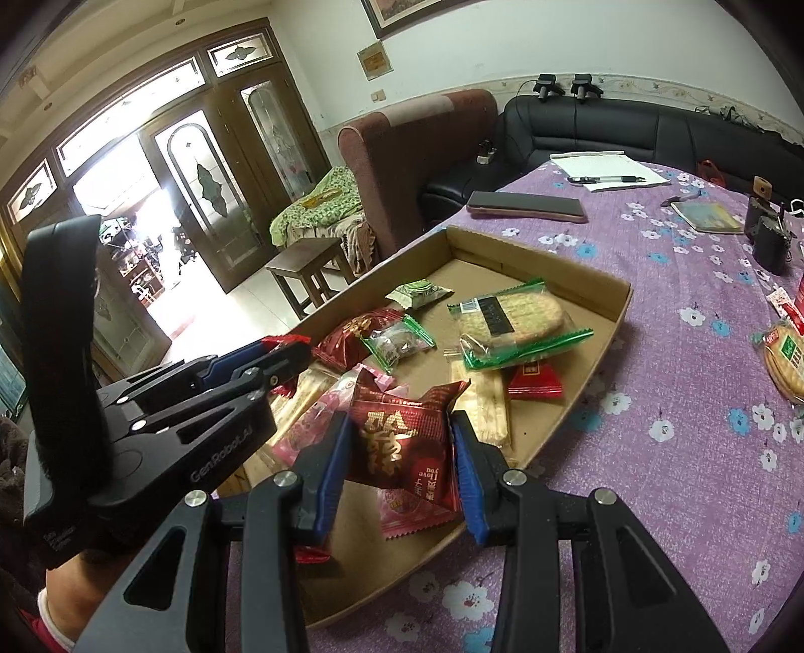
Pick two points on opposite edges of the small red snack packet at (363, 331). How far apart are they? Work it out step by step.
True size ≈ 7.1 cm
Endpoints: (326, 364), (389, 309)
Size in the image = sqrt((389 - 326)^2 + (364 - 309)^2) = 84 px
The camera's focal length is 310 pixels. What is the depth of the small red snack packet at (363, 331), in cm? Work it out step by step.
Distance = focal length * true size / size in the image = 310 * 7.1 / 84 = 26.2 cm
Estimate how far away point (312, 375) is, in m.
0.24
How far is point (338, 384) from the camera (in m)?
0.22
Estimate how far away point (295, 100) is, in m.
2.35
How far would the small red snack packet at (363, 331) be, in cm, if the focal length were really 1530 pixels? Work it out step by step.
Distance = focal length * true size / size in the image = 1530 * 7.1 / 84 = 129.3 cm
